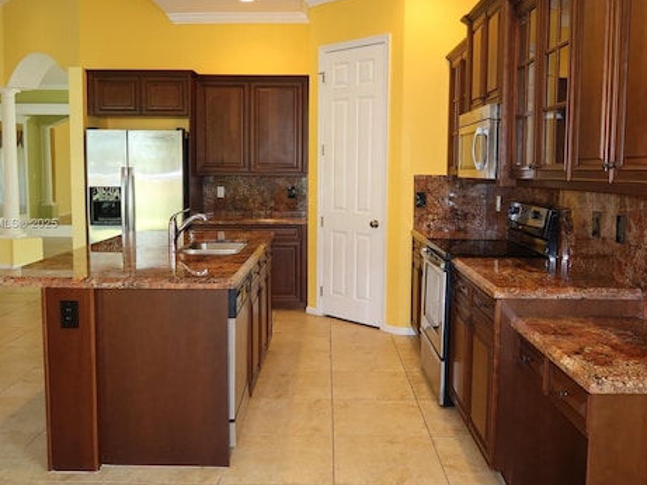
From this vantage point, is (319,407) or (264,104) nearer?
(319,407)

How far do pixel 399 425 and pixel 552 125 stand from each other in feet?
5.84

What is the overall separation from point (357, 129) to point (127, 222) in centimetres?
243

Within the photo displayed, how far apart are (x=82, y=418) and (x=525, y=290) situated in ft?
6.80

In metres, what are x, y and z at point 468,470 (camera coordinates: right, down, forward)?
(0.68, 1.08, 2.83)

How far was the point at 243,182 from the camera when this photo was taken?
6363 millimetres

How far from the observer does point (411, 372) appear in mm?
4132

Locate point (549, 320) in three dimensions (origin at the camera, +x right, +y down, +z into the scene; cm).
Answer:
(91, 31, 240)

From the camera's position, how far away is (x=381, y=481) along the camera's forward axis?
2737mm

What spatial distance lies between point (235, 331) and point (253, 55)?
4225 mm

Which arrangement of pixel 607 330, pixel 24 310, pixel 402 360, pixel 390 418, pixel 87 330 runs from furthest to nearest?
pixel 24 310 > pixel 402 360 > pixel 390 418 > pixel 87 330 > pixel 607 330

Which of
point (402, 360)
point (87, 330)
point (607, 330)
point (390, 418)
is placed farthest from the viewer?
point (402, 360)

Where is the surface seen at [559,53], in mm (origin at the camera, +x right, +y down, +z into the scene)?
(1047, -839, 2602)

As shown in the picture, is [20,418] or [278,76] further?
[278,76]

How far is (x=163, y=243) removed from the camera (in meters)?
3.87

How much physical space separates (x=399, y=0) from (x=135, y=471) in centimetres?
397

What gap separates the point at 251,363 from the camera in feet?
11.6

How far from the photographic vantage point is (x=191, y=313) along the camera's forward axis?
2744 millimetres

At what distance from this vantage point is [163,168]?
5756 millimetres

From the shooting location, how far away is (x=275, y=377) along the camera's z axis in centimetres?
400

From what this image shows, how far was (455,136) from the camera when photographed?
467 centimetres

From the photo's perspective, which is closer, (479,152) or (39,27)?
(479,152)

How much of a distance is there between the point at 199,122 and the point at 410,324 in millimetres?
2942
